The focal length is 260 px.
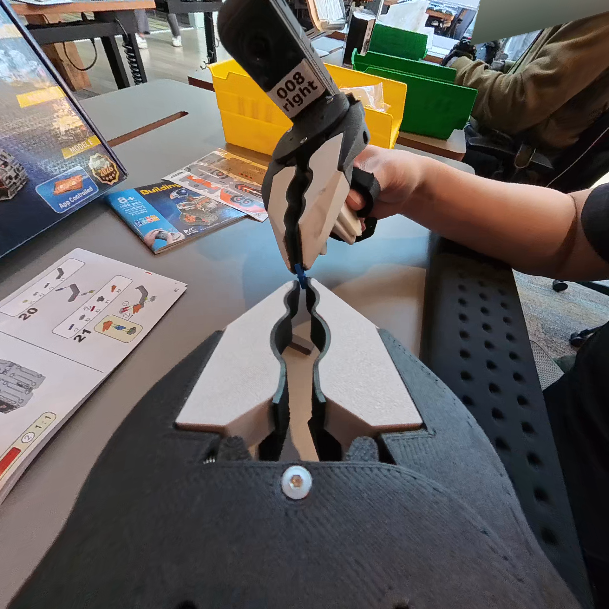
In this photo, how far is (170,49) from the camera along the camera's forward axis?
3.389 meters

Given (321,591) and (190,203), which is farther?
(190,203)

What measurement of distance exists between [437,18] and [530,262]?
12.547 ft

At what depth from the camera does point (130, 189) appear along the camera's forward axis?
12.91 inches

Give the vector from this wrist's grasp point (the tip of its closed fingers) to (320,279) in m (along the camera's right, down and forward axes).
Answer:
(0.018, -0.013, 0.132)

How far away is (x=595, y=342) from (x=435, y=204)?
19.8 centimetres

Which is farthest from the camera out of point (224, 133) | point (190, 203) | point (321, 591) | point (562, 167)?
point (562, 167)

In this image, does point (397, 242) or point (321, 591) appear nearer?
point (321, 591)

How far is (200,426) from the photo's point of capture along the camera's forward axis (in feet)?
0.211

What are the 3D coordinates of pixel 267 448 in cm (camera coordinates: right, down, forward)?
(-2.6, 10.1, 17.9)

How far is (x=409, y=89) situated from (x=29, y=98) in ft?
2.174

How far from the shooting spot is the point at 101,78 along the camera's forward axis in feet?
7.989

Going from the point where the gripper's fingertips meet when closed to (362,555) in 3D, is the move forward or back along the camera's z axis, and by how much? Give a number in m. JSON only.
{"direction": "back", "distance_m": 0.111}

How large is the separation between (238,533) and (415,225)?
1.342 ft

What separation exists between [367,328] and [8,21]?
1.286ft

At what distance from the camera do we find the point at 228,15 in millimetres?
159

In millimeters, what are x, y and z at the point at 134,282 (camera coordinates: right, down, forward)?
(-163, -21, 246)

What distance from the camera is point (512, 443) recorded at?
0.181 metres

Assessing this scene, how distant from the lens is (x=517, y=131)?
755 millimetres

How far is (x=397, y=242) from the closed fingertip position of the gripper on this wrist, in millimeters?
243

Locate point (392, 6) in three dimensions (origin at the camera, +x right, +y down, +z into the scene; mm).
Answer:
(418, -1415, 1215)

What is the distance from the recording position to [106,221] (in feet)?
0.969

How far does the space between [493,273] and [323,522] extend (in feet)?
1.122

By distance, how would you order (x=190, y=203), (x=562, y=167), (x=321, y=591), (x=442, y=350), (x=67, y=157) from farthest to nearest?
(x=562, y=167)
(x=190, y=203)
(x=67, y=157)
(x=442, y=350)
(x=321, y=591)

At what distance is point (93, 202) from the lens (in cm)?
31.2

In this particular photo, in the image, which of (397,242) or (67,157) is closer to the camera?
(67,157)

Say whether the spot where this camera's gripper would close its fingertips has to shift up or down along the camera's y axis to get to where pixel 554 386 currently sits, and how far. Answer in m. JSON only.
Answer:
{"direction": "down", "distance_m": 0.101}
